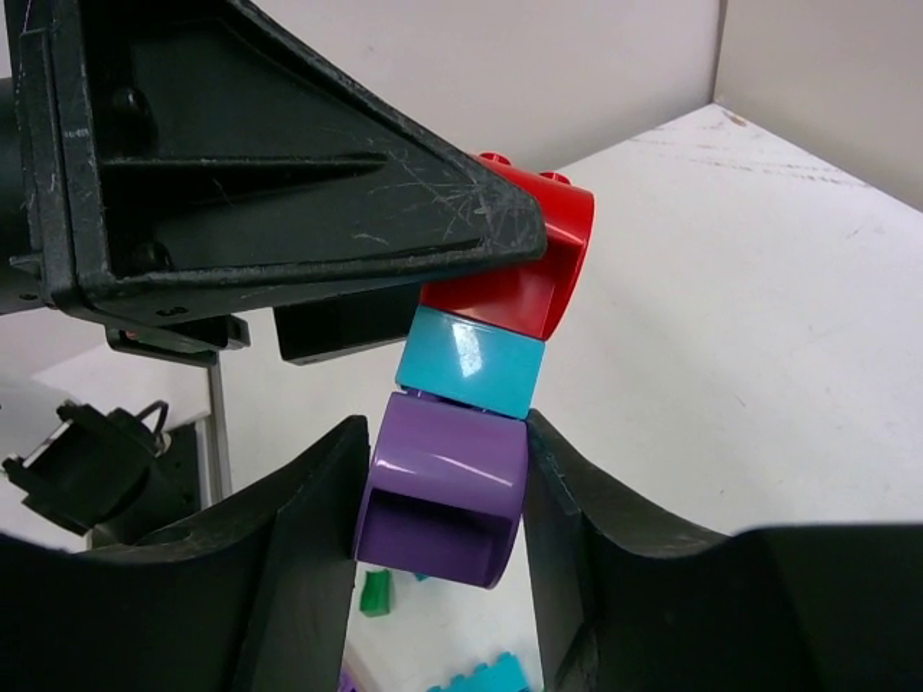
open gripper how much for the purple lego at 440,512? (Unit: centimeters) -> ~3.2 cm
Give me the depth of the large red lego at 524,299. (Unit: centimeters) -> ~12.9 cm
